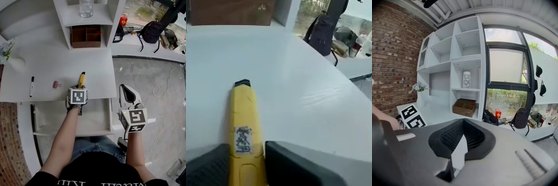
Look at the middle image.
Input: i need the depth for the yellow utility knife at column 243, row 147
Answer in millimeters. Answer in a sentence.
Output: Along the camera's viewing axis, the yellow utility knife at column 243, row 147 is 105 mm out.
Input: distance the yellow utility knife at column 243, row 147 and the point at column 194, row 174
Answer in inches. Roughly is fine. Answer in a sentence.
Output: The distance from the yellow utility knife at column 243, row 147 to the point at column 194, row 174 is 2 in.
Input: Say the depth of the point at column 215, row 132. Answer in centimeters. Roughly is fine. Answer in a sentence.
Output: The distance between the lens and the point at column 215, row 132 is 12 cm.
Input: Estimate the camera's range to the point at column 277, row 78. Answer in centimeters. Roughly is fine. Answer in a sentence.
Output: Measured from the camera, the point at column 277, row 78 is 20 cm away.
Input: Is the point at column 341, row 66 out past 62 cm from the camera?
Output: yes
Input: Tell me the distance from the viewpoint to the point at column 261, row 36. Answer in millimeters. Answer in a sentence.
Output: From the viewpoint of this photo, the point at column 261, row 36 is 289 mm away.
